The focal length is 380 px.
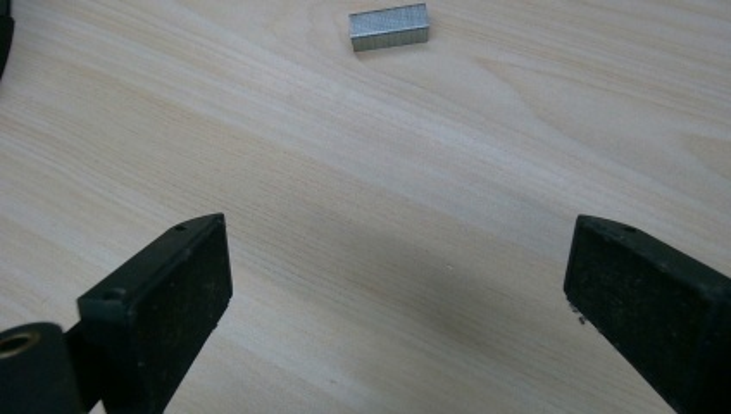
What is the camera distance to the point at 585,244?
0.283 ft

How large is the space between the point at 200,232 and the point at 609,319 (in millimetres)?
90

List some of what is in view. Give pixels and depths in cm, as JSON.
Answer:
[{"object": "staple strip", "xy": [388, 26], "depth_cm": 16.0}]

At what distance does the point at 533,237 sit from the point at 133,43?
0.21 metres

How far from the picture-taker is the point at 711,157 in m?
0.14

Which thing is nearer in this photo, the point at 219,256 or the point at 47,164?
the point at 219,256

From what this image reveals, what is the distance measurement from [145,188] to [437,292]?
0.13 meters

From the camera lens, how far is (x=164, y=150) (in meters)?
0.17

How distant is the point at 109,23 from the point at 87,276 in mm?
129

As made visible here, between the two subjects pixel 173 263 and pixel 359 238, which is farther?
pixel 359 238

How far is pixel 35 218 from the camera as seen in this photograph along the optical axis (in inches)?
6.71

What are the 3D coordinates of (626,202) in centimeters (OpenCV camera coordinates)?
(10.0, -0.2, 14.1)

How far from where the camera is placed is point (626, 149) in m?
0.15

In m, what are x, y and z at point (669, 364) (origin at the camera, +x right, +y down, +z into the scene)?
(0.055, 0.028, 0.067)

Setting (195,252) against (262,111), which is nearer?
(195,252)

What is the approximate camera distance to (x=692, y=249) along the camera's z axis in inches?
5.31

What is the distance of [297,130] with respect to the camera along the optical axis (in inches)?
6.48

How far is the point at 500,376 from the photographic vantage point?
133 millimetres
